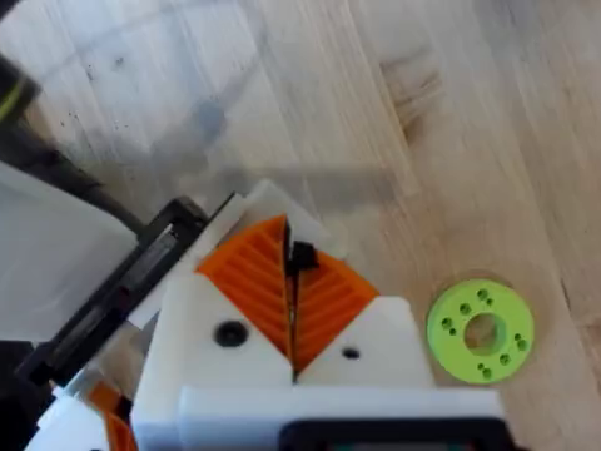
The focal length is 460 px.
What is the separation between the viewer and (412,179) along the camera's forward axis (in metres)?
0.394

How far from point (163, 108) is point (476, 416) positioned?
0.337 meters

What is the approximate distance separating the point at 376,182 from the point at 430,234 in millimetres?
66

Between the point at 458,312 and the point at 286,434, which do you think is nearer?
the point at 286,434

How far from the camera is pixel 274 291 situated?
16.6 cm

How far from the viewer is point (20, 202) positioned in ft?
0.438

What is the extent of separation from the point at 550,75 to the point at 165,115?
1.072 ft

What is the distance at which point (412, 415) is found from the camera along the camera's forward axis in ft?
0.344

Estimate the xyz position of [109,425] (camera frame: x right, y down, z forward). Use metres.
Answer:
(-0.090, 0.094, 0.214)

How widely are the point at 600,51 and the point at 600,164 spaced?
9.6 cm

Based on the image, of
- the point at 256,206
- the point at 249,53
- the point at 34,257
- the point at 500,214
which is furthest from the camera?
the point at 500,214

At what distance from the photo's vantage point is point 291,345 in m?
0.147

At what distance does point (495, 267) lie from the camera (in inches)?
16.08

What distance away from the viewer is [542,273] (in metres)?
0.413

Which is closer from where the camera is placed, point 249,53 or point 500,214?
point 249,53

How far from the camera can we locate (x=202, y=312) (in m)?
0.146

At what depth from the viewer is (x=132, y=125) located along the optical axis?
1.214 feet

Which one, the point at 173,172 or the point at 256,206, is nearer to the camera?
the point at 256,206

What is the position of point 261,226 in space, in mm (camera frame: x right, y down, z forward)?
(-16, 0, 183)

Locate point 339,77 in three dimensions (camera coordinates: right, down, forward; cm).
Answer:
(3.3, -12.4, 38.1)

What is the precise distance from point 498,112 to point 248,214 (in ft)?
0.916

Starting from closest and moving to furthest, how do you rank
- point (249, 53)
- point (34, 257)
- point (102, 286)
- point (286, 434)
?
point (286, 434) → point (34, 257) → point (102, 286) → point (249, 53)

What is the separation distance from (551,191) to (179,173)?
32.0 centimetres
